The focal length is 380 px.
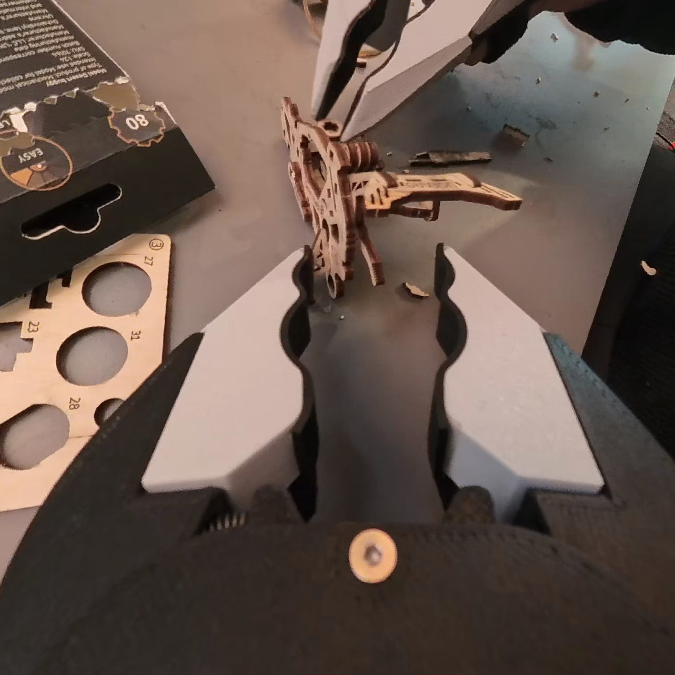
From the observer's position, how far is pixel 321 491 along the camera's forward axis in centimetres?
14.9

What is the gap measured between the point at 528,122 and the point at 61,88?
24.9cm

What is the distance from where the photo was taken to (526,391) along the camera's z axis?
2.95 inches

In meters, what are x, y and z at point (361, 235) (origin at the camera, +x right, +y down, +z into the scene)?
(0.010, -0.037, 0.133)

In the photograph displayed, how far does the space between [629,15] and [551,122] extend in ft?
0.217

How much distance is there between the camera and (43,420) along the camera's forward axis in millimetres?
136

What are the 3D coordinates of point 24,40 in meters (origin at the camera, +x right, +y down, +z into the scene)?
(-0.109, -0.106, 0.135)

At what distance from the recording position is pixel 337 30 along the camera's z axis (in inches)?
5.57

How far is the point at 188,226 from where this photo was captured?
161 millimetres

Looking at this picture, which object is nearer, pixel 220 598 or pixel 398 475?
pixel 220 598

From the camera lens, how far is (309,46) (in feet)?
0.660

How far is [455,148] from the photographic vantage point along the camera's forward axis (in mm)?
207

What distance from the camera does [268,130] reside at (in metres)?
0.181

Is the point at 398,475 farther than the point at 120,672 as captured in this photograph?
Yes

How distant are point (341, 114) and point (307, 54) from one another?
41 millimetres

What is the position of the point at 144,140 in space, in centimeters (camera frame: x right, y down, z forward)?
(-6.8, -7.2, 13.8)

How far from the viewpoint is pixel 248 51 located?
190 millimetres

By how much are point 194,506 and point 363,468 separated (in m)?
0.097

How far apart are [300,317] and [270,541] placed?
58 mm

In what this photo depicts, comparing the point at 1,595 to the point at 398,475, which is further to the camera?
the point at 398,475
